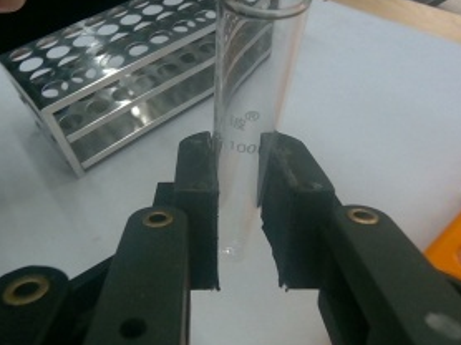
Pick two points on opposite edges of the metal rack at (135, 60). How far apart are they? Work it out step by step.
Physical size ≈ 11.8 cm
Edge pixels: (109, 9), (160, 123)
Apparent size = √((160 − 109)² + (123 − 9)²) = 125 px
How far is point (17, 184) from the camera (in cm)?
29.8
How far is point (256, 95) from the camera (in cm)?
7.4
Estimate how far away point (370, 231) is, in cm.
6.8
